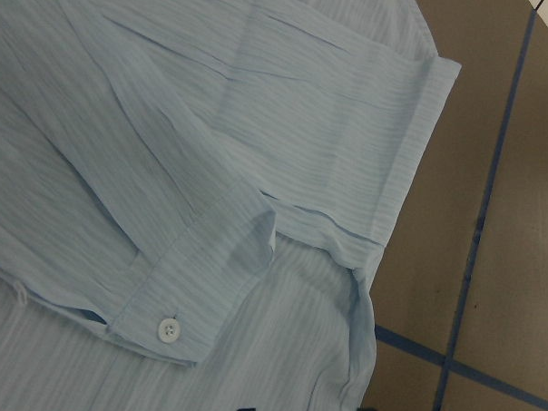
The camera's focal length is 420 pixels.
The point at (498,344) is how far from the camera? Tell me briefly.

Estimated at 0.393 m.

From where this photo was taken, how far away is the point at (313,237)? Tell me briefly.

I'd say 0.273 m.

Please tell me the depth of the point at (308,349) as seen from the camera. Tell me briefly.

Somewhere near 0.271 m.

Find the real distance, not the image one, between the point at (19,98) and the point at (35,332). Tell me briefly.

Roughly 0.107 m in a straight line.

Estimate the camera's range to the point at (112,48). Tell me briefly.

0.217 m.

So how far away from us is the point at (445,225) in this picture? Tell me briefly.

Depth: 0.361 m.

